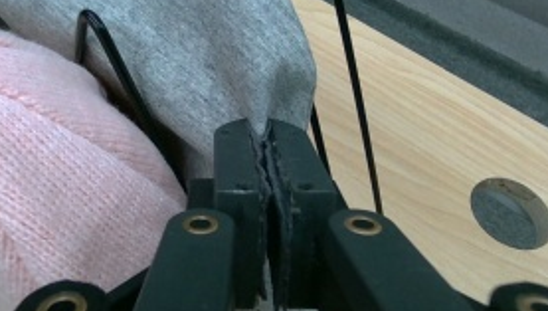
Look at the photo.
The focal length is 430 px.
- Give me the range from the camera to point column 547, row 48. Reply in plain English.
- It's about 1274 millimetres away.
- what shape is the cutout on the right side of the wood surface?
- The cutout is round.
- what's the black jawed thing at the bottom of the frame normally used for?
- It's a gripper, used for grasping and holding objects.
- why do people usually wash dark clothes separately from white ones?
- Dye from dark clothes can run and stain the white ones.
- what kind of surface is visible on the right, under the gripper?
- It's a flat, light wood-grain surface.
